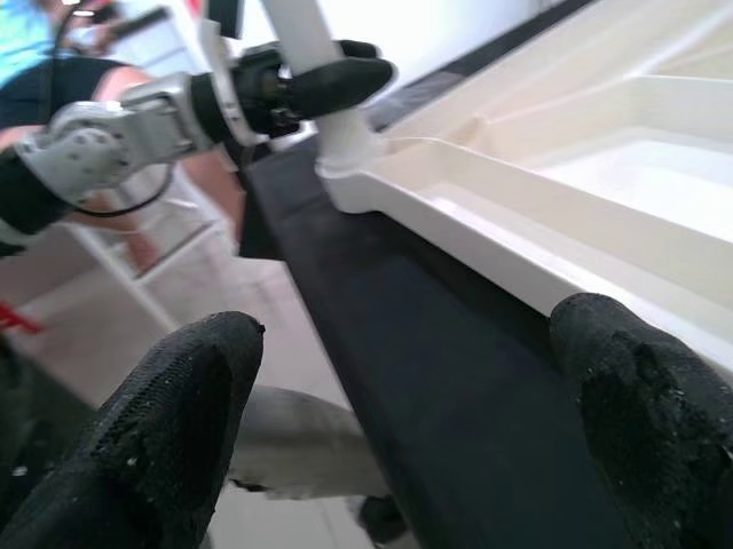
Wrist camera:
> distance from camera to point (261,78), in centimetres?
33.3 centimetres
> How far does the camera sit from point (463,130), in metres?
0.365 metres
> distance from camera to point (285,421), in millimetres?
502 millimetres
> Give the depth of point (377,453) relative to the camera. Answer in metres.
0.208 metres
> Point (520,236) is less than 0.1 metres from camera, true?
no
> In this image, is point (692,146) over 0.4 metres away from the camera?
no
